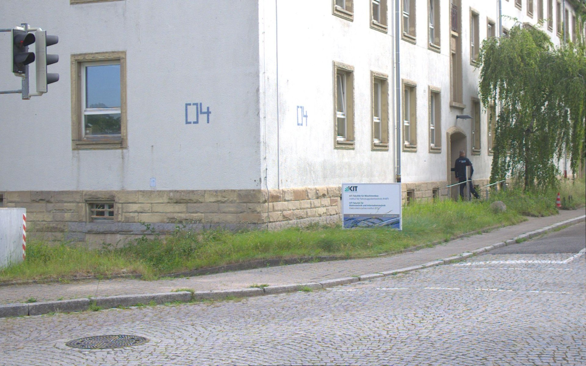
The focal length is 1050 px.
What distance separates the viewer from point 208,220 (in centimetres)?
2358

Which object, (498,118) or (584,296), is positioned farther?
(498,118)

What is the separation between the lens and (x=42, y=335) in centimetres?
1042

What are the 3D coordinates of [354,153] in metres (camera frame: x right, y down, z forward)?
(1.69, -0.69, 27.78)

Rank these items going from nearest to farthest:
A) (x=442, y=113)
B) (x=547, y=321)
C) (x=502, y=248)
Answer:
(x=547, y=321)
(x=502, y=248)
(x=442, y=113)

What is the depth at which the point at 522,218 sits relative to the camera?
29.1m

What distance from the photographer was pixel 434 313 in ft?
37.5

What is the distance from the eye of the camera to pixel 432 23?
34446mm

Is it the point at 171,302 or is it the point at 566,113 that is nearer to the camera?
the point at 171,302

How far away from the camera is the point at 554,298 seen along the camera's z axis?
12653 mm

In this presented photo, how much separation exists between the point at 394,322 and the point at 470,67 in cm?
2950

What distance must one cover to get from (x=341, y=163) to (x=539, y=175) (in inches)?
570

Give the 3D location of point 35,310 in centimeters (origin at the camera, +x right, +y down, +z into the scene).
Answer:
(-305, 155, 1250)

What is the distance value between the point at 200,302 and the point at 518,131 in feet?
93.7

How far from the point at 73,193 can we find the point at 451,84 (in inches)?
641

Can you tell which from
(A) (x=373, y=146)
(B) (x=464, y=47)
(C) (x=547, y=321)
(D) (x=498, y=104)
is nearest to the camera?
(C) (x=547, y=321)

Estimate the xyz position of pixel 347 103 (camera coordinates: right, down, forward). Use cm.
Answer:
(154, -206, 2838)

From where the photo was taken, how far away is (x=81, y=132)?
82.2 ft

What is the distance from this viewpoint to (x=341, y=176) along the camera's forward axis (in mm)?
26899

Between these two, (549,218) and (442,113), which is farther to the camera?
(442,113)

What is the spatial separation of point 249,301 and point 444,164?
23.2 meters

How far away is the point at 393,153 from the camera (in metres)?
30.8

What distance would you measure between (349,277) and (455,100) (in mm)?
22144
